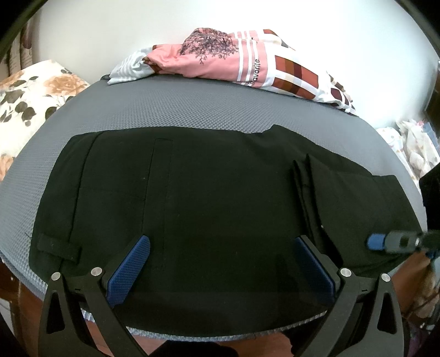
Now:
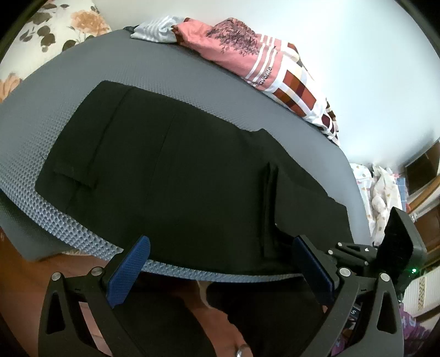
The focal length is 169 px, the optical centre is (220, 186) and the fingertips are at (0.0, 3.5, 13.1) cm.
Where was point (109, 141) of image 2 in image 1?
[84, 202]
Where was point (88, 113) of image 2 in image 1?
[60, 176]
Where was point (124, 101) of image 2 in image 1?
[93, 149]
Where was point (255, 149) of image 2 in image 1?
[272, 151]
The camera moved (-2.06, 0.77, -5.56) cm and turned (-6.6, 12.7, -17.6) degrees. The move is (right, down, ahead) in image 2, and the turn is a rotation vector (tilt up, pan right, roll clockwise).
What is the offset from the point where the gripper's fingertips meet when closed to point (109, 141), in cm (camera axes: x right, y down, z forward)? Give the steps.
Match in image 1: (84, 202)
Lens distortion: too large to triangulate
Estimated depth ≈ 13.1 cm
Right of the camera ≈ -10.5 cm
Down from the camera ≈ -4.2 cm
From the fingertips = (right, down, depth) - fingertips = (-10.5, -4.2, 13.1) - (0.0, 3.5, 13.1) = (-10.5, -7.7, 0.0) cm
If I closed now, would that point be between the fingertips? no
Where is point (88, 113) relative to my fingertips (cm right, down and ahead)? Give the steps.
Match in image 1: (60, 176)
Lens distortion: too large to triangulate
Estimated depth ≈ 12.1 cm
Right of the camera ≈ -13.4 cm
Down from the camera ≈ -7.4 cm
From the fingertips = (right, down, depth) - fingertips = (-13.4, -7.4, 12.1) - (0.0, 3.5, 13.1) = (-13.4, -10.9, -1.0) cm
If I closed now, would that point be between the fingertips? no
